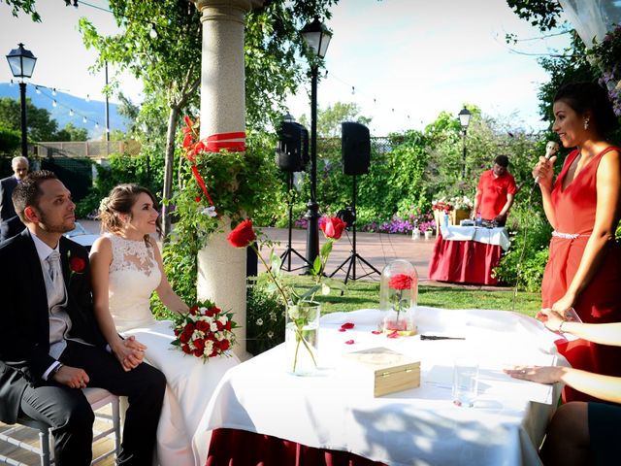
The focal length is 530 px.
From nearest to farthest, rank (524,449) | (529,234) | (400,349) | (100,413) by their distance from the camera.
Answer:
1. (524,449)
2. (400,349)
3. (100,413)
4. (529,234)

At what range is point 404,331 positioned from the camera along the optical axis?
93.7 inches

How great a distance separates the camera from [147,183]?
19828 mm

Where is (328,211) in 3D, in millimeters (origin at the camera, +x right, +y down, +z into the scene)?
(576, -701, 17156)

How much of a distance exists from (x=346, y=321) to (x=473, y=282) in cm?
648

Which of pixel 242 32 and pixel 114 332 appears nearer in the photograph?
pixel 114 332

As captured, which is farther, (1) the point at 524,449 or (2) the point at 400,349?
(2) the point at 400,349

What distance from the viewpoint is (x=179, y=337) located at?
2773 mm

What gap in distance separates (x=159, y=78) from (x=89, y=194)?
18655 mm

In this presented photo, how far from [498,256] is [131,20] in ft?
20.2

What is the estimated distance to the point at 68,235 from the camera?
7.79 metres

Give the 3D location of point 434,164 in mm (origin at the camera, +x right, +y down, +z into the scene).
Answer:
(3757, -2077, 16234)

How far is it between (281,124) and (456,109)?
1205 centimetres

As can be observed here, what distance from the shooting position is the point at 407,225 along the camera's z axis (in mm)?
16391

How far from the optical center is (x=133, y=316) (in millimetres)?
3189

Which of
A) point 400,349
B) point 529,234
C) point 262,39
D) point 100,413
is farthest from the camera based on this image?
point 529,234

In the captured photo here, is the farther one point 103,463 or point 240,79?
point 240,79

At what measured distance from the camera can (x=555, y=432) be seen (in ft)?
6.21

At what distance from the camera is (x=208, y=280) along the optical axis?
3861 mm

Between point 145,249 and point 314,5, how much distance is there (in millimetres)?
4944

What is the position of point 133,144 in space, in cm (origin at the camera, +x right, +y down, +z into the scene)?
(-735, -369, 2220)

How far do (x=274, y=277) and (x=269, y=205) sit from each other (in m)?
1.93

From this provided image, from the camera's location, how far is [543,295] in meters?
2.82
